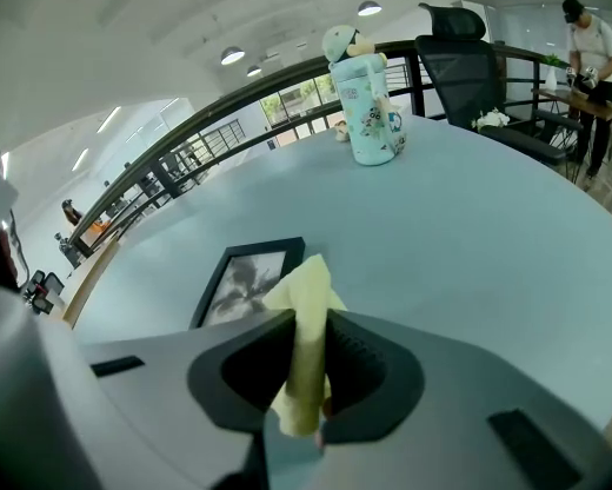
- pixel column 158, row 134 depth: 132 inches
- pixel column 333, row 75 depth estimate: 7 inches
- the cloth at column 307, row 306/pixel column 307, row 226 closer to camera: the cloth at column 307, row 306
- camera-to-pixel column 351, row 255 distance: 7 inches
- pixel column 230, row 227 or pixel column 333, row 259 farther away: pixel column 230, row 227
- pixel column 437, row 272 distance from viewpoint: 5 inches
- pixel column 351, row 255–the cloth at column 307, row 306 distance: 3 inches
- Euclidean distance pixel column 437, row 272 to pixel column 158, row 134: 238 inches
